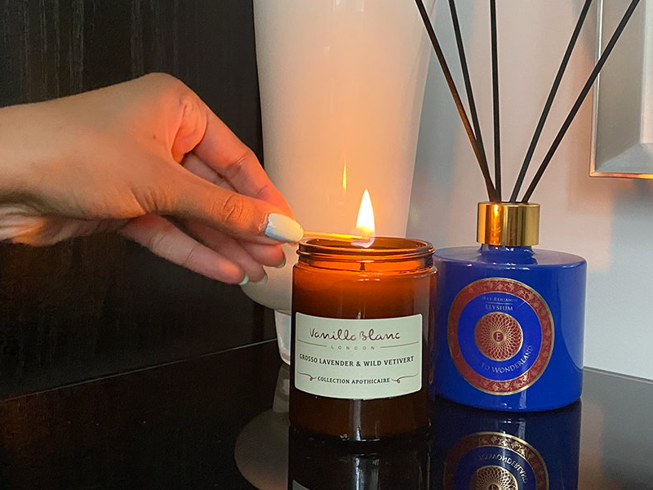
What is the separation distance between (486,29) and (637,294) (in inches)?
10.7

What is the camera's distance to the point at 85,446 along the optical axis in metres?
0.50

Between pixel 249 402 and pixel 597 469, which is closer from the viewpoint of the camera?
pixel 597 469

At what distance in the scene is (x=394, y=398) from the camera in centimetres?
48

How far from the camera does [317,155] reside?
64 centimetres

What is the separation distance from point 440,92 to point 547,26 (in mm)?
129

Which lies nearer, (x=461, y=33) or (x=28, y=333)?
(x=28, y=333)

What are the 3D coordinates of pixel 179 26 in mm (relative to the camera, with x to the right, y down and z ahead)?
(-125, -188, 691)

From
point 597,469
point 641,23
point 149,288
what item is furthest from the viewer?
point 149,288

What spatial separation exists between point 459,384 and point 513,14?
34cm

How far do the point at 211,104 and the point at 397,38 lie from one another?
0.60 feet

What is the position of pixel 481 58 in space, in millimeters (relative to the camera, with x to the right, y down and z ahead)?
(143, -171, 716)

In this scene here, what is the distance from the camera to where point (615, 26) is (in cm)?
59

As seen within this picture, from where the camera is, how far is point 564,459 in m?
0.47

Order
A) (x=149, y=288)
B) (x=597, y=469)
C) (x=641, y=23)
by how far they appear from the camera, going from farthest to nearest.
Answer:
(x=149, y=288) → (x=641, y=23) → (x=597, y=469)

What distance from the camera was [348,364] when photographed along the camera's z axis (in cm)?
47

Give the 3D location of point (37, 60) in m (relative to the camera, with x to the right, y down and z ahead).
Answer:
(-0.21, -0.14, 0.60)

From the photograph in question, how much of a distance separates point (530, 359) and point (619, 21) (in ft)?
0.87

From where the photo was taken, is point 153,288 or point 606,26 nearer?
point 606,26

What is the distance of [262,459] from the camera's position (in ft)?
1.56

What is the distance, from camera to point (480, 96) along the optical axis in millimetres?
721

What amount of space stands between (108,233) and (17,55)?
152mm

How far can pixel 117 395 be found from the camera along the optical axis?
61 centimetres
